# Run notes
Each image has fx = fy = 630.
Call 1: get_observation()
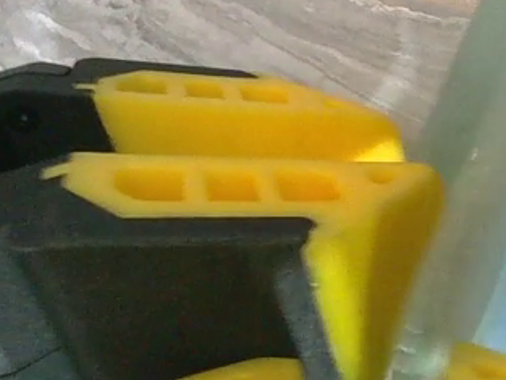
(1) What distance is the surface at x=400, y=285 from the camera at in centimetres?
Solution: 10.0 centimetres.
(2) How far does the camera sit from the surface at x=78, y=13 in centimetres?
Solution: 20.2 centimetres.
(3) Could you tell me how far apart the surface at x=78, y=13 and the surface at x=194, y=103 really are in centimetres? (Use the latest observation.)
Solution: 9.1 centimetres.
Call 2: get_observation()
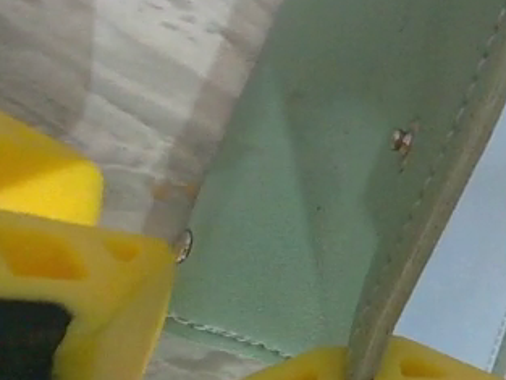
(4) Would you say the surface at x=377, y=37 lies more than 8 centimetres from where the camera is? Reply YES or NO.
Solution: YES.
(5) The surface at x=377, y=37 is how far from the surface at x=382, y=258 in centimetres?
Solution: 3.9 centimetres.
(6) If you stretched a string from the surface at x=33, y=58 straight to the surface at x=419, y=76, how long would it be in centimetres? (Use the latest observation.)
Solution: 8.3 centimetres.
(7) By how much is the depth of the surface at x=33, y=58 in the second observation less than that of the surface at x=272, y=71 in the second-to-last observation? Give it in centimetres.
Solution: 3.4 centimetres.
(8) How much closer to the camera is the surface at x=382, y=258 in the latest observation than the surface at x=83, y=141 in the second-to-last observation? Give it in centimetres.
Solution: 5.0 centimetres.
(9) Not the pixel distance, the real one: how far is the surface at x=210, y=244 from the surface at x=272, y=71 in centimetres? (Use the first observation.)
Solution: 9.4 centimetres.
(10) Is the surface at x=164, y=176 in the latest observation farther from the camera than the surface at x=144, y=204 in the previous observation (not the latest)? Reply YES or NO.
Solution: YES.
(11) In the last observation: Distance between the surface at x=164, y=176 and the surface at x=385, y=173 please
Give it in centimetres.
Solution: 5.9 centimetres.
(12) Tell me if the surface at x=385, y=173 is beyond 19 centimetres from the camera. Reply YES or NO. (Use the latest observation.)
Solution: NO.
